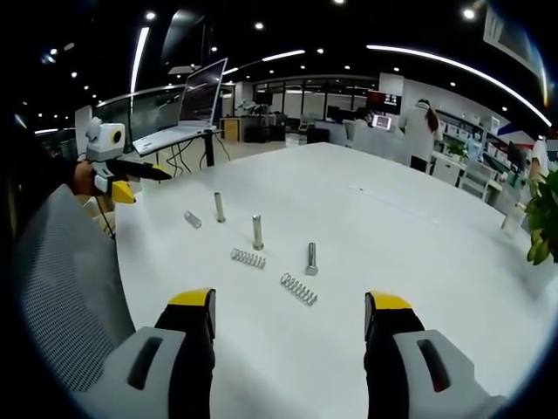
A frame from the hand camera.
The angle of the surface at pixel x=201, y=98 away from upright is 13 degrees.
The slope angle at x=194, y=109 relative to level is 77 degrees.
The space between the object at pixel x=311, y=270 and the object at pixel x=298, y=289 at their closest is 1.7 cm.
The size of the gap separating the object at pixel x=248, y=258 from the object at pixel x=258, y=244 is 1.6 cm.
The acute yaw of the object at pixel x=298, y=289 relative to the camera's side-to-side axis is 48 degrees.
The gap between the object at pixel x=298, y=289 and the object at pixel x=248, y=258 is 3.2 cm.
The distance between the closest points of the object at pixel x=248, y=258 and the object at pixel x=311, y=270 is 5.8 cm.
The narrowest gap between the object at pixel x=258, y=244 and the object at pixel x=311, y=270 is 7.1 cm.
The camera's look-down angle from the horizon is 31 degrees.
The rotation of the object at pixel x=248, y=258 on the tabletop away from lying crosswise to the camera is 17 degrees.
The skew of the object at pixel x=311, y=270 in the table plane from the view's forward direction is 2 degrees.
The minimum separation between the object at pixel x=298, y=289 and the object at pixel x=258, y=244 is 6.1 cm.
